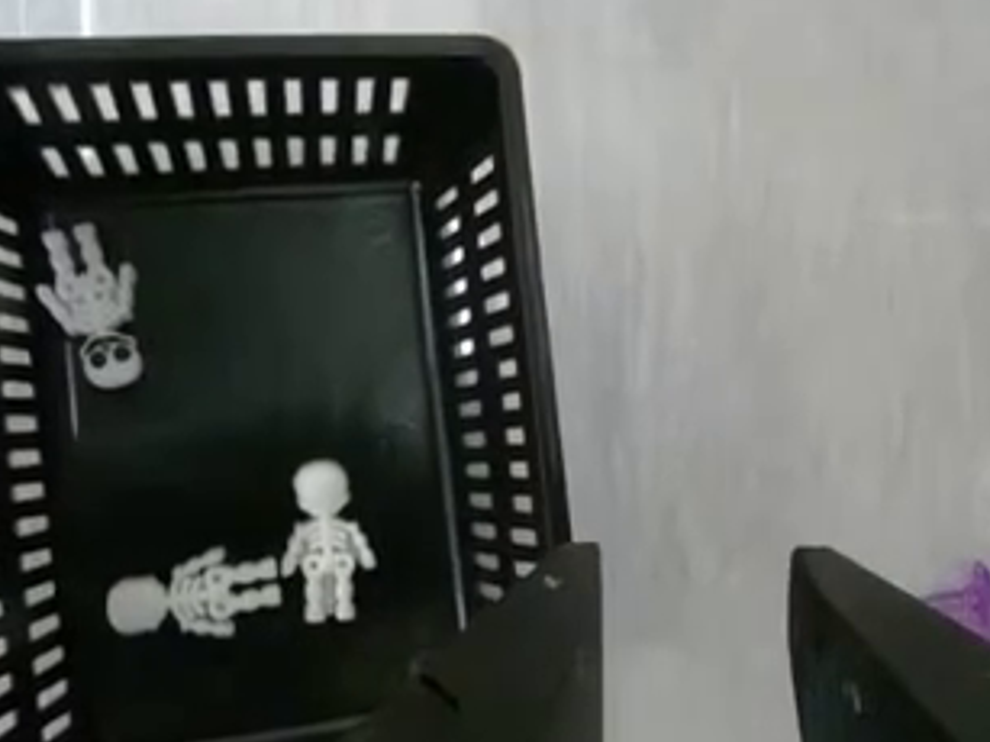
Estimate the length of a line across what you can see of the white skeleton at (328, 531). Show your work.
Real size: about 3.3 cm
Endpoints: (328, 462), (328, 614)
Size in pixels = 614 - 462 = 152 px
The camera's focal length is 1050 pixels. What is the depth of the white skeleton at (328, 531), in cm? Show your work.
Depth = focal length * real size / size in pixels = 1050 * 3.3 / 152 = 22.8 cm
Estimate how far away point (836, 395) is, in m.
0.279
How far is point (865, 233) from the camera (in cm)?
28.4
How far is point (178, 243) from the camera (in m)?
0.228
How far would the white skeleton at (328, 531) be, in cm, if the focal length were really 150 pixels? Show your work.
Depth = focal length * real size / size in pixels = 150 * 3.3 / 152 = 3.3 cm
